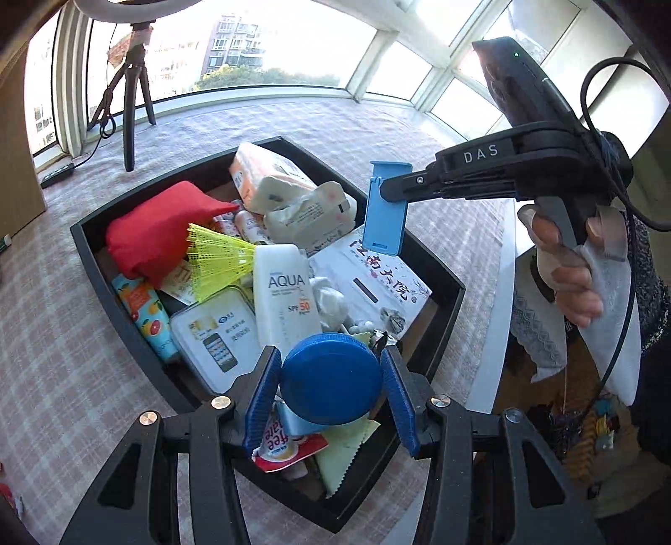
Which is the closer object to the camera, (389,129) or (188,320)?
(188,320)

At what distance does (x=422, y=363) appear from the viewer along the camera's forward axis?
25.8 cm

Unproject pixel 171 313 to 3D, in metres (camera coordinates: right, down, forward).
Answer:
(-0.135, 0.026, 0.189)

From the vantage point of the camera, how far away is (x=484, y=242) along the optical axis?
0.54 m

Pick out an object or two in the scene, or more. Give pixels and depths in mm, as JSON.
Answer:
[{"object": "pale green cloth", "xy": [344, 449], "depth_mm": 175}, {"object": "round blue lid", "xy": [330, 377], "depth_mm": 108}, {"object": "sunscreen tube", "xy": [286, 302], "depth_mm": 183}, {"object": "printed booklet", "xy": [377, 280], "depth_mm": 267}, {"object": "black tray", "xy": [444, 288], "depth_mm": 320}, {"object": "red-and-white sachet", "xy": [286, 449], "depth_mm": 151}]

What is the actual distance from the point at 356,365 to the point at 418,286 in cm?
20.8

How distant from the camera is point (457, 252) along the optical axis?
45.4cm

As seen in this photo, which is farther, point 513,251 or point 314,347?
point 513,251

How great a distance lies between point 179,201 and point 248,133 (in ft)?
0.89

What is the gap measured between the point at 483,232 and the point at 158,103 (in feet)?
2.63

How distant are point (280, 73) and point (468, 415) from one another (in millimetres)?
766

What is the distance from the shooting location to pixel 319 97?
0.64m

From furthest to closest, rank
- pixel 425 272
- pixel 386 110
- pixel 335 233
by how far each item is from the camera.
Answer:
pixel 386 110, pixel 425 272, pixel 335 233

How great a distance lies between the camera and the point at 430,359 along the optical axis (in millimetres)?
252

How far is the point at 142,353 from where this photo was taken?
5.57 inches

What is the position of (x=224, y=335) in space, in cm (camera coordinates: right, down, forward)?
(-7.7, 3.8, 17.5)

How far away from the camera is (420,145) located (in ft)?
2.42

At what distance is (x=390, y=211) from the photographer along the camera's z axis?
0.557 feet
